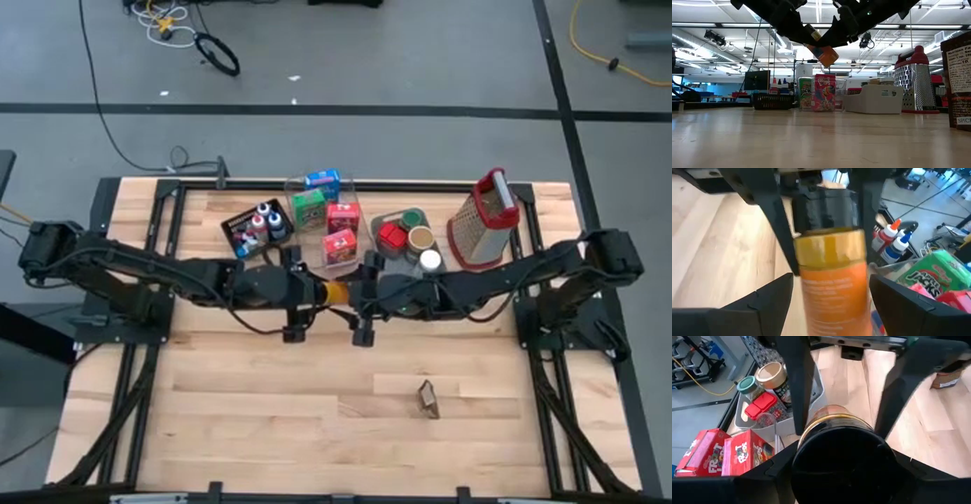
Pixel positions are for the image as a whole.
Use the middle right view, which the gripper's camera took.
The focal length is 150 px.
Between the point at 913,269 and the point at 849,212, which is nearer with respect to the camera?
the point at 849,212

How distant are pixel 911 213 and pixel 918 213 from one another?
25.7cm

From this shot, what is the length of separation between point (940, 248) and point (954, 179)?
4045 millimetres

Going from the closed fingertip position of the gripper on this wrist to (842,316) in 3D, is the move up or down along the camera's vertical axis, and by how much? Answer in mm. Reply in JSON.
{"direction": "down", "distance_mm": 20}

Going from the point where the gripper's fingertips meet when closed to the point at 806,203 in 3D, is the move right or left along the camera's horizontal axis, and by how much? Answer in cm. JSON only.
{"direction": "left", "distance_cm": 1.8}

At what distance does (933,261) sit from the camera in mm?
271

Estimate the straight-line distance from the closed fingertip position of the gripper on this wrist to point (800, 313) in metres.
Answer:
0.176

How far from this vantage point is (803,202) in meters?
0.088

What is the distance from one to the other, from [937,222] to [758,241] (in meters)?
3.801

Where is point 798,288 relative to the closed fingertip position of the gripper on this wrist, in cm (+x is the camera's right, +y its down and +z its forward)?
(-5.1, 4.9, 17.6)

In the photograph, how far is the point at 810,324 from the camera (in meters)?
0.100

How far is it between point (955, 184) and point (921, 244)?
4178 millimetres

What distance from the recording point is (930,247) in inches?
91.61

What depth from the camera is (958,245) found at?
2433 mm

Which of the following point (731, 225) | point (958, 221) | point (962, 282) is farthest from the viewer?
point (958, 221)

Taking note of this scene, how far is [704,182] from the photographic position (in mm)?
109

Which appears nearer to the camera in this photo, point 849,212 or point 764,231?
point 849,212

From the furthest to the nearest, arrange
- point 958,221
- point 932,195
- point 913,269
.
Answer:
point 932,195 > point 958,221 > point 913,269

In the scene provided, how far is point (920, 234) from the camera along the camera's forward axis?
255.4 cm

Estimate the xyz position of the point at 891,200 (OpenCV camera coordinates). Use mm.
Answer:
(1481, -1107, 3152)

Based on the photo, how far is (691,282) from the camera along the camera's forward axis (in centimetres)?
23.8

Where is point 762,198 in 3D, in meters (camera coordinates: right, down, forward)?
(-0.036, -0.034, 0.094)

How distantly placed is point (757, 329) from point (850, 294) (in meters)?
0.052

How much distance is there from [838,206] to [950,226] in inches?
140.96

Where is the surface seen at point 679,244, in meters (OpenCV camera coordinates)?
(-0.255, -0.015, 0.271)

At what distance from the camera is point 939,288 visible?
0.268m
